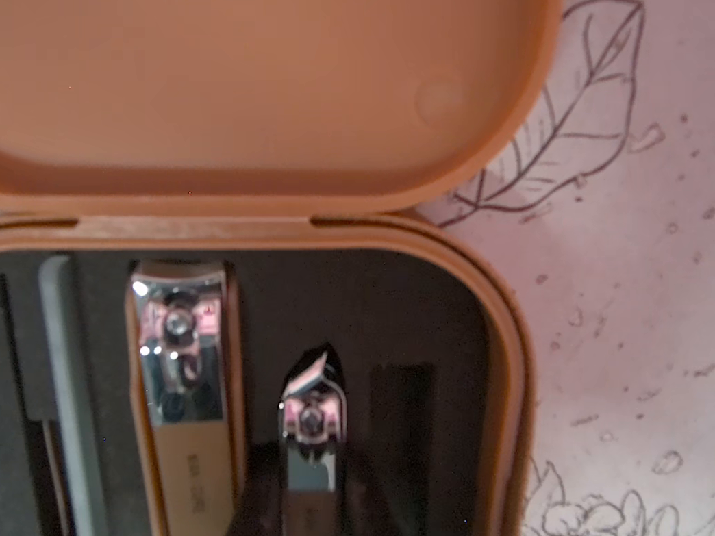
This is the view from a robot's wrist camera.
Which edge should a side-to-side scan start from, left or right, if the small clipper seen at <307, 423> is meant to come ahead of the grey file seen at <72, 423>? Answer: right
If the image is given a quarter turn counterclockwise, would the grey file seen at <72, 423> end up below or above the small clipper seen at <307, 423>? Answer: below
